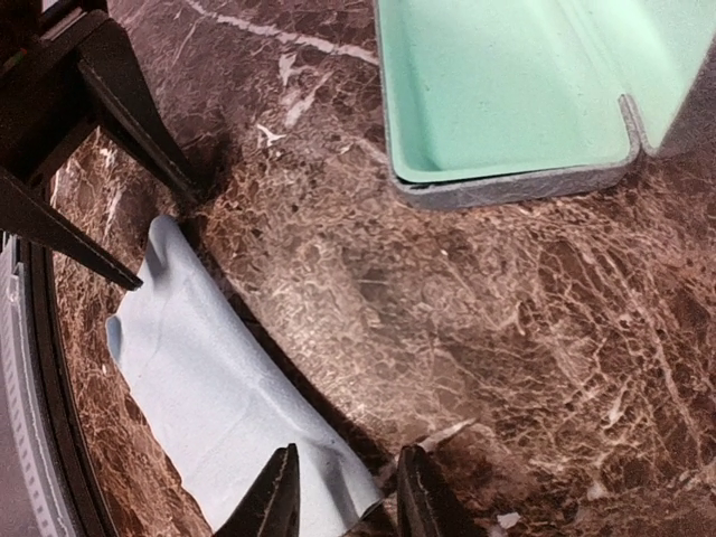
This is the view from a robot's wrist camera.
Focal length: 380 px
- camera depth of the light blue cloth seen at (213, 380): 13 centimeters
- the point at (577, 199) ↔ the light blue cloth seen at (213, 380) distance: 13 centimeters
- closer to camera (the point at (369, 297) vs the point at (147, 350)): The point at (369, 297)
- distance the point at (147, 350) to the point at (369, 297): 10 centimeters
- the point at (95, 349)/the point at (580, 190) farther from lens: The point at (95, 349)
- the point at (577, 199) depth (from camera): 9 centimeters
